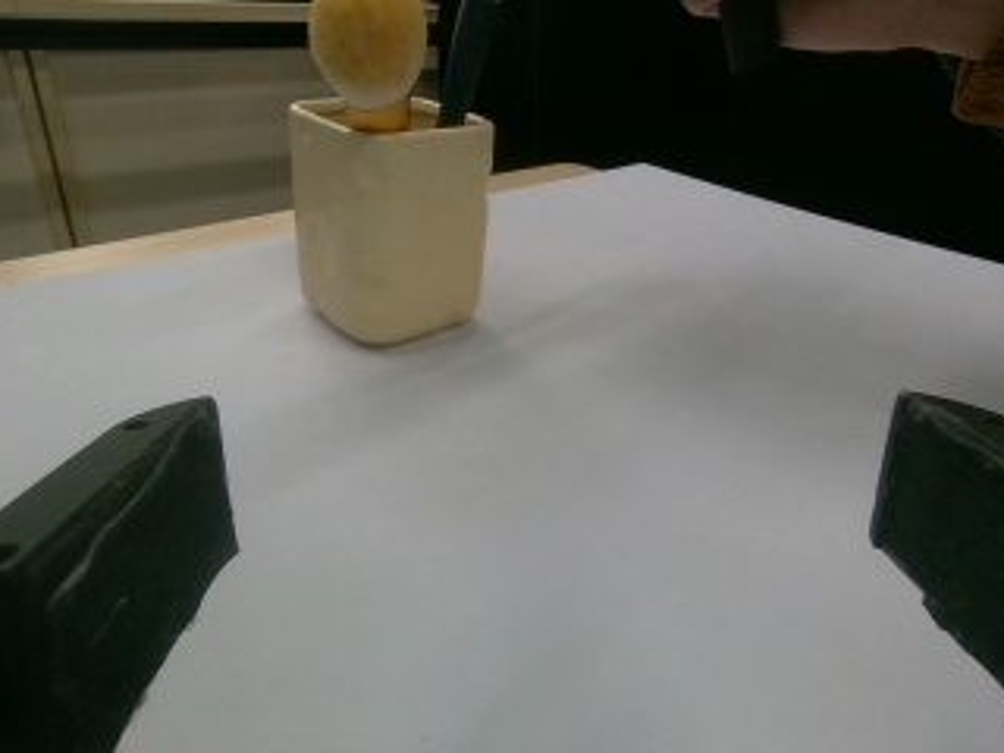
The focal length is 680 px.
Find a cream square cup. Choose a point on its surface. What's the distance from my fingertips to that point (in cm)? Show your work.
Where the fingertips would meet: pixel (542, 422), depth ≈ 11.4 cm
Cream square cup: pixel (387, 186), depth ≈ 30.4 cm
Forward = object depth - fingertip depth = 30.4 - 11.4 = 19.0 cm
Right of the fingertips ≈ -5.3 cm
Down from the fingertips ≈ -9.3 cm
Total distance = sqrt(forward^2 + right^2 + down^2) = sqrt(19.0^2 + (-5.3)^2 + (-9.3)^2) = 21.8 cm
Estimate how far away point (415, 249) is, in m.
0.329
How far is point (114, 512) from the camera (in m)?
0.069
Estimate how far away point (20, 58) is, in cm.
120.1
